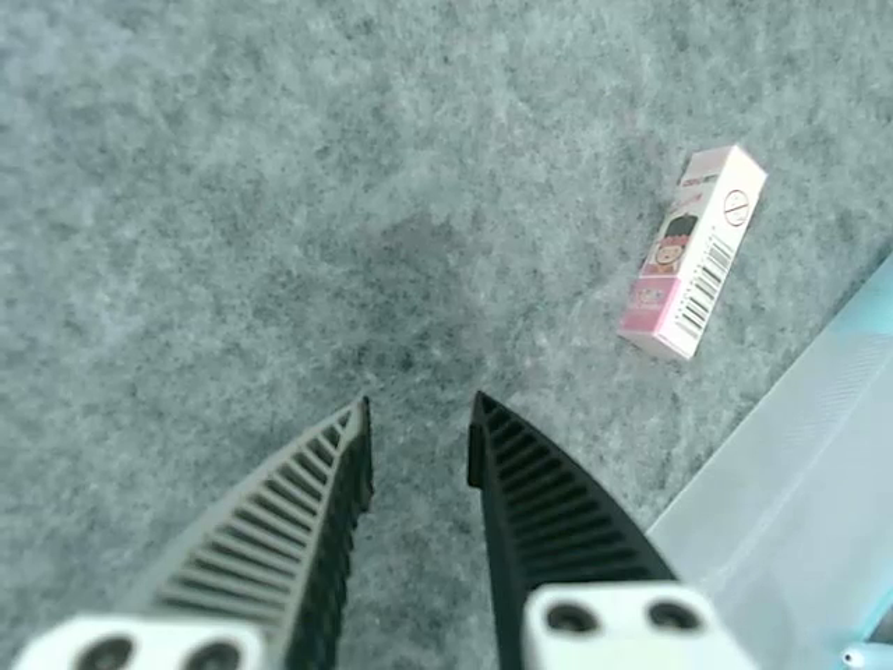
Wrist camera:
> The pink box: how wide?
roughly 2.5 centimeters
